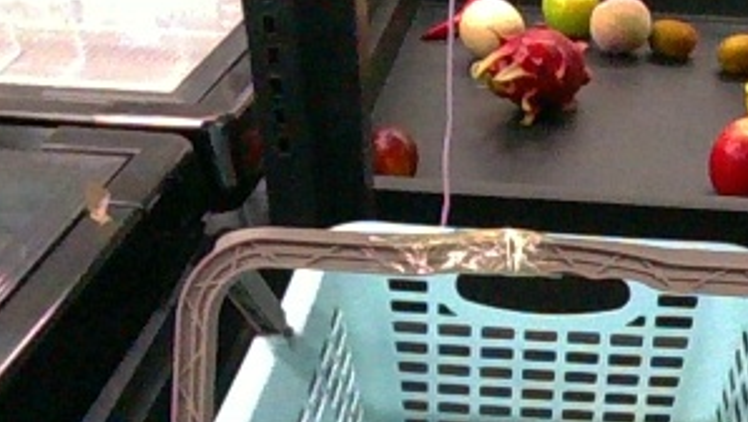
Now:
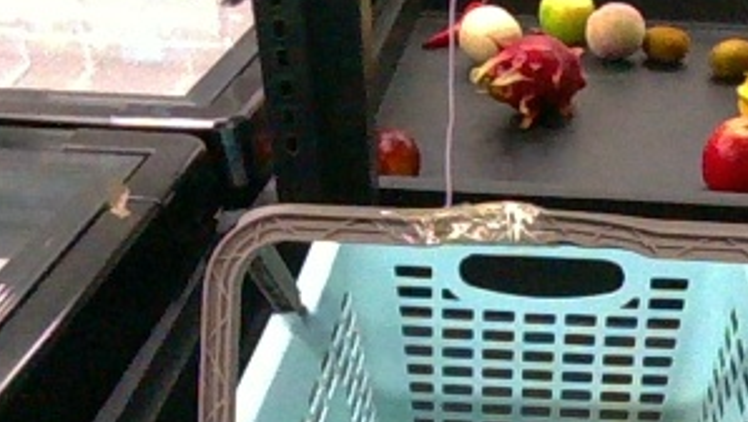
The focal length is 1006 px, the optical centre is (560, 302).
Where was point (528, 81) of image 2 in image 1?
[530, 77]
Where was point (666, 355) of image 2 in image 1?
[672, 375]
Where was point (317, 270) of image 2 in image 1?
[303, 290]
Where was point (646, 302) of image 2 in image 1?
[652, 320]
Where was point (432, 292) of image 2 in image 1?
[428, 307]
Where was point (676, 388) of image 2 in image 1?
[683, 408]
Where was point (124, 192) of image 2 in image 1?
[104, 196]
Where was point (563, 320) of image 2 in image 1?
[565, 337]
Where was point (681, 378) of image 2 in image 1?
[688, 398]
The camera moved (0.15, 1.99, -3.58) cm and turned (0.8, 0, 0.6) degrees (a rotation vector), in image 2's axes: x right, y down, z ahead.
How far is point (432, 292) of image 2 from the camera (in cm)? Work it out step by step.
In image 1: (428, 307)
Lens distortion: small
Without the rotation = (428, 307) rotated by (-0.8, 0, -0.6) degrees = (428, 322)
Shift in y = 322 - 292 = 30 px
Pixels from centre = 322 - 302 = 20 px
Depth = (focal length * move down - pixels from centre * move ahead) / shift = (1006 * 1.99 - 20 * (-3.58)) / 30 = (2001.94 - (-71.6)) / 30 = 2073.54 / 30 = 69.1 cm
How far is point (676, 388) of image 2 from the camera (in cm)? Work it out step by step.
In image 1: (683, 408)
Lens distortion: small
Without the rotation = (683, 408) rotated by (-0.8, 0, -0.6) degrees = (684, 421)
Shift in y = 421 - 388 = 33 px
Pixels from centre = 421 - 302 = 119 px
Depth = (focal length * move down - pixels from centre * move ahead) / shift = (1006 * 1.99 - 119 * (-3.58)) / 33 = (2001.94 - (-426.02)) / 33 = 2427.96 / 33 = 73.6 cm
